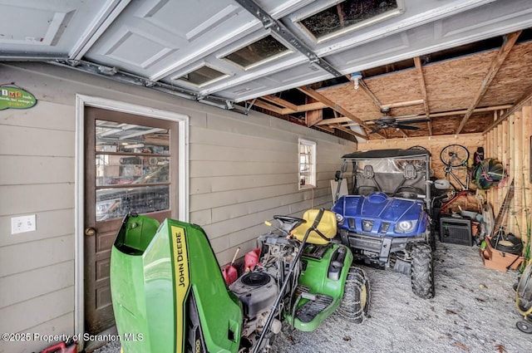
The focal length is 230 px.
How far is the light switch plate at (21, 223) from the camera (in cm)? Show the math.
Edge pixels: (10, 226), (36, 222)
Actual size ≈ 19.6 cm
Apparent size = √((36 - 10)² + (226 - 222)²) = 26 px
Depth = focal length × actual size / apparent size = 230 × 19.6 / 26 = 173.4 cm
